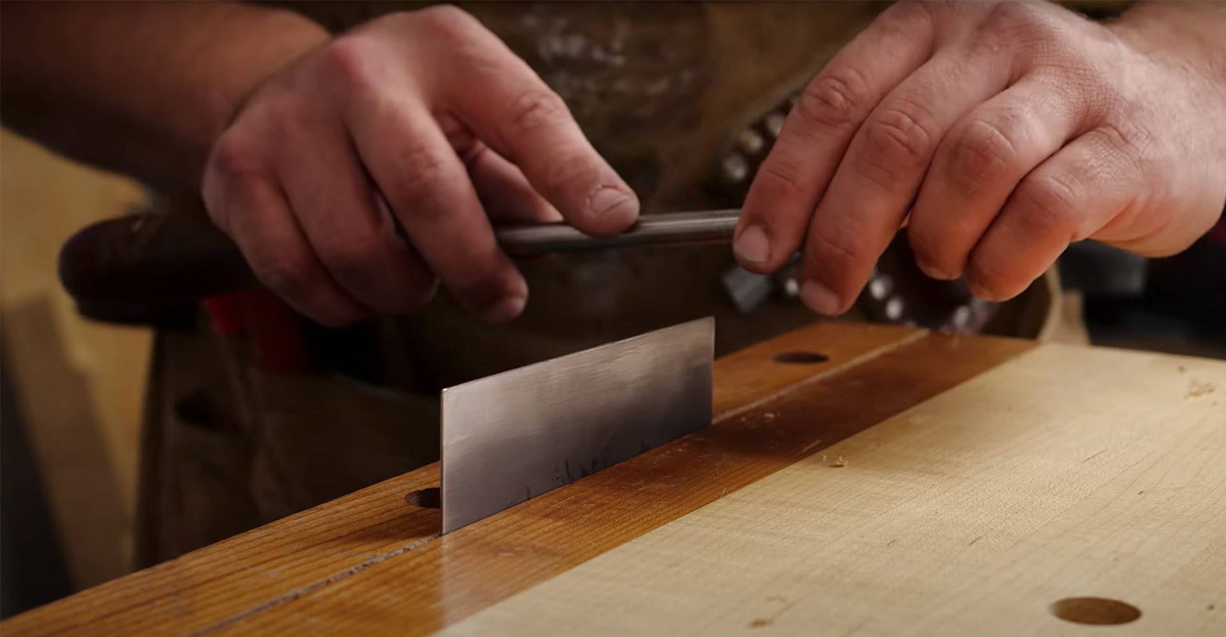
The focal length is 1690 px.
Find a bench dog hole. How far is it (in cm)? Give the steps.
Pixel: (1095, 611)
Endpoints: (1051, 607), (1140, 614)
Size in pixels = √((1140 − 1051)² + (614 − 607)²) = 89 px
True size ≈ 2.1 cm
Distance = focal length × true size / size in pixels = 1690 × 2.1 / 89 = 39.9 cm
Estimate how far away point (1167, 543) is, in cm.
42.7
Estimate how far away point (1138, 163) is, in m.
0.52
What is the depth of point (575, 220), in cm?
57.3
